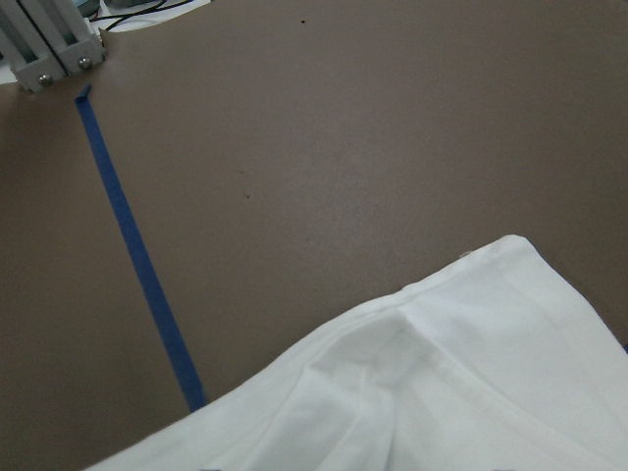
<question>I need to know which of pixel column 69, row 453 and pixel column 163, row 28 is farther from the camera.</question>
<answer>pixel column 163, row 28</answer>
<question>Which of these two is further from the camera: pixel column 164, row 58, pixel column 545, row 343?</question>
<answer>pixel column 164, row 58</answer>
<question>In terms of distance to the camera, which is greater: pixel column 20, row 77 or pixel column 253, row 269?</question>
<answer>pixel column 20, row 77</answer>
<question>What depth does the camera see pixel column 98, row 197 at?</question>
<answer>12 inches</answer>
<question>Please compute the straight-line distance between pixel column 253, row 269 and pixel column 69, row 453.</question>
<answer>5 inches</answer>
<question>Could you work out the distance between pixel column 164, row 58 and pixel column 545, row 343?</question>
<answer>13 inches</answer>
